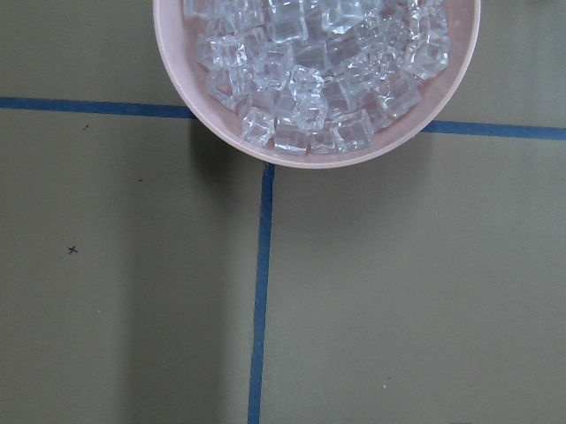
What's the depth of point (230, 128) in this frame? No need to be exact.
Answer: approximately 28 cm
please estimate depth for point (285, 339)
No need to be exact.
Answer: approximately 36 cm
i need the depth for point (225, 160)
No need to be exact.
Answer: approximately 35 cm
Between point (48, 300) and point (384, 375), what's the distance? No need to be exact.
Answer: approximately 30 cm
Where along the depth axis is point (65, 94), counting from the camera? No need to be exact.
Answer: approximately 35 cm
